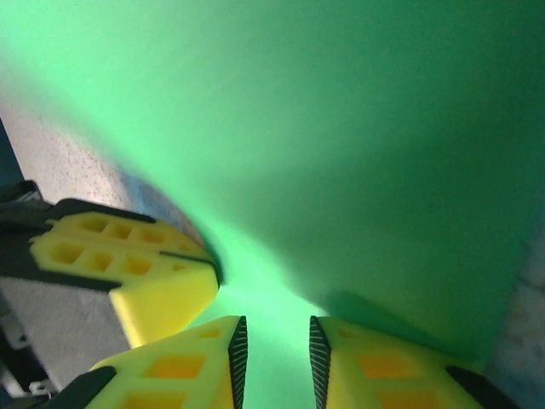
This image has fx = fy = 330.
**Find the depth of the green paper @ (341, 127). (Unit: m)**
0.071 meters

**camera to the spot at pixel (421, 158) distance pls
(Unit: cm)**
6.1 centimeters

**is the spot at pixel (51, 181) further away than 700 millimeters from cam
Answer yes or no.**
no

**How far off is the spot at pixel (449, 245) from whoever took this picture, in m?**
0.062 meters

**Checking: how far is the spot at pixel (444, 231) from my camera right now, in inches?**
2.4 inches

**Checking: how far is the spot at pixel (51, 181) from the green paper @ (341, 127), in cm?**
40.9 centimeters

